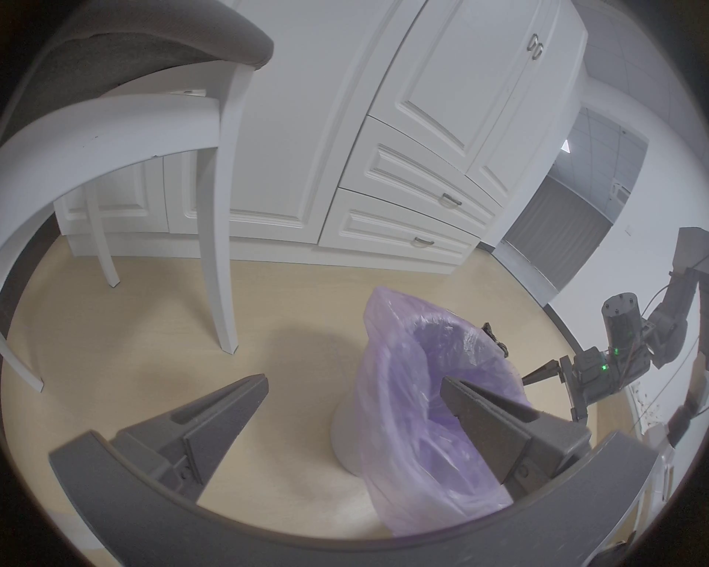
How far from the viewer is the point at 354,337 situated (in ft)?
1.548

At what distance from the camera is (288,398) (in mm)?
309

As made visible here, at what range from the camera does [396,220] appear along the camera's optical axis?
58.9 cm

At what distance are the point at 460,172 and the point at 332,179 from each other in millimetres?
423

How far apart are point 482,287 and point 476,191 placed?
0.738 metres

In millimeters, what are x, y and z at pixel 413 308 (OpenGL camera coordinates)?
(73, -29, -228)

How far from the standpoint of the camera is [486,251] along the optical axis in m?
2.134

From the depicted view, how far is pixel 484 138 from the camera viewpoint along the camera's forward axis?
0.442 m

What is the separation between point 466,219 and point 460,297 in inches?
14.83

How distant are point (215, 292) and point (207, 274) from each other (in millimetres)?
27

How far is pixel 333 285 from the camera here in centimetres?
58.3

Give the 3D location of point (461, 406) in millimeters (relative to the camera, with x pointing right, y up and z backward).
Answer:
(50, -57, -73)

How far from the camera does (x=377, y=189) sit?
48.4cm

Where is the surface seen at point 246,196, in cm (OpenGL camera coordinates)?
(-24.5, 20.2, -37.9)

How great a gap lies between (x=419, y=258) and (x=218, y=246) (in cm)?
75.8

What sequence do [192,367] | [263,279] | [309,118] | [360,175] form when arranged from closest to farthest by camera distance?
1. [192,367]
2. [309,118]
3. [360,175]
4. [263,279]

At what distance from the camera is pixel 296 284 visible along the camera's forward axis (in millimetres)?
528

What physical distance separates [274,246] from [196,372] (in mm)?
369

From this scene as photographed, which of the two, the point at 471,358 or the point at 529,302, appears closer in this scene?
the point at 471,358

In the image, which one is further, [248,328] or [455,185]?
[455,185]

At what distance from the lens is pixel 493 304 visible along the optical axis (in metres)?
0.990

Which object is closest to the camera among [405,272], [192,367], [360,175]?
[192,367]

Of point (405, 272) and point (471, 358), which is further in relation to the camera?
point (405, 272)
